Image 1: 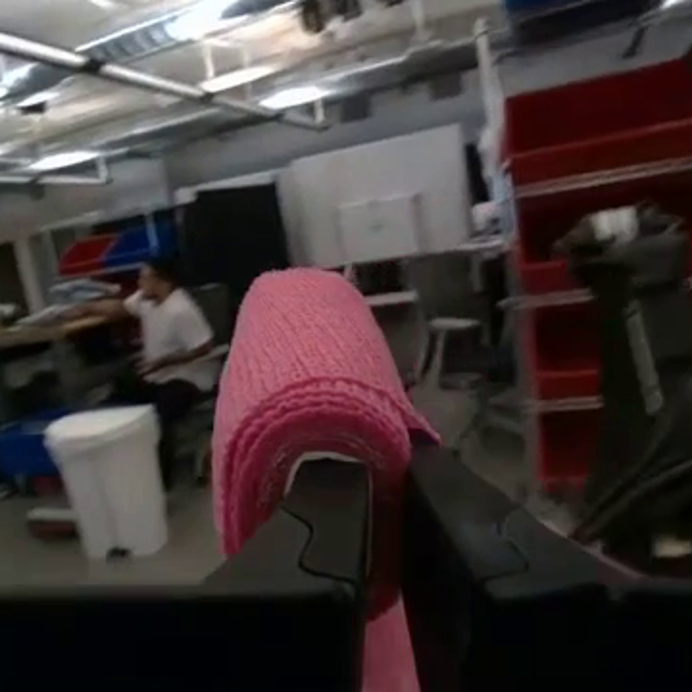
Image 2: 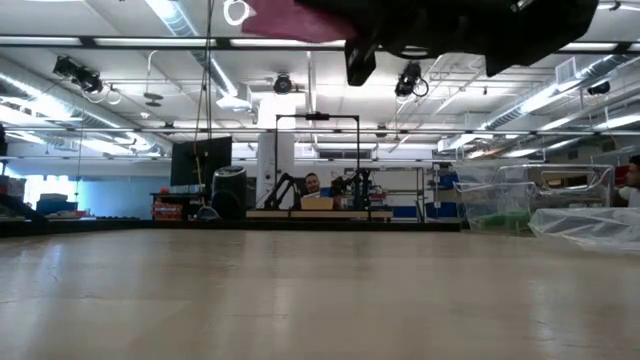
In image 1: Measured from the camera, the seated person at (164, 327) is 2.98 metres away.
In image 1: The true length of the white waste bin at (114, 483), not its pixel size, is 0.61 metres.
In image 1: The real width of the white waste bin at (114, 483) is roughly 0.38 metres.
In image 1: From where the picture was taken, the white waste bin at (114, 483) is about 2.56 metres away.
